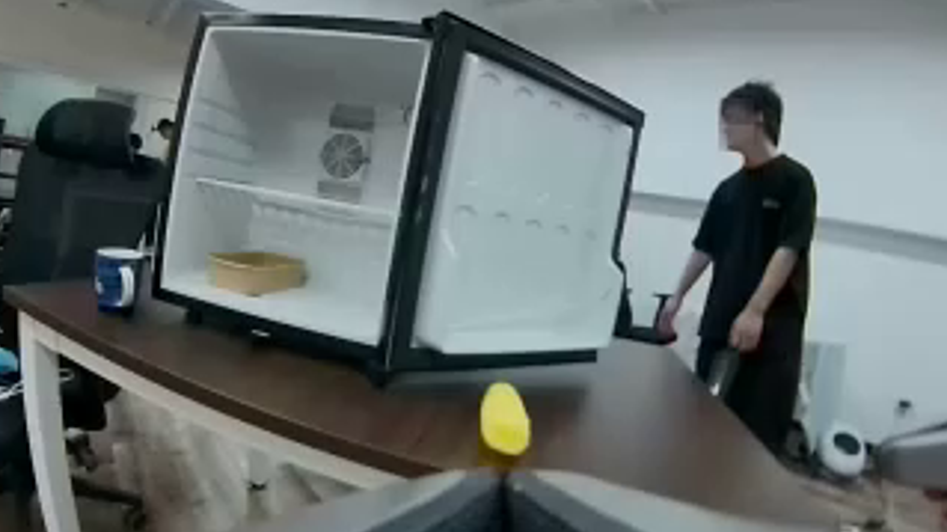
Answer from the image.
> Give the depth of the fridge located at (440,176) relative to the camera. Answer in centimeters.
Around 54.6 cm
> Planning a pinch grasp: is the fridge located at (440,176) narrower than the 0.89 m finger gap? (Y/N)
Y
